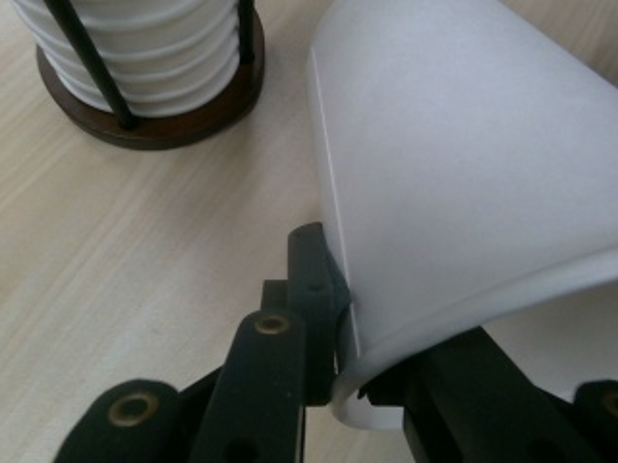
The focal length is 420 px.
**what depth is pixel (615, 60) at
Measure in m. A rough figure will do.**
Roughly 0.24 metres

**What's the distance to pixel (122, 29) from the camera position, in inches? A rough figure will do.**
Roughly 5 inches

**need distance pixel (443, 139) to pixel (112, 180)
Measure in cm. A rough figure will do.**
Roughly 16 centimetres

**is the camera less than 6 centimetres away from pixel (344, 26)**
No

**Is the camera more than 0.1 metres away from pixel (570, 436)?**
No

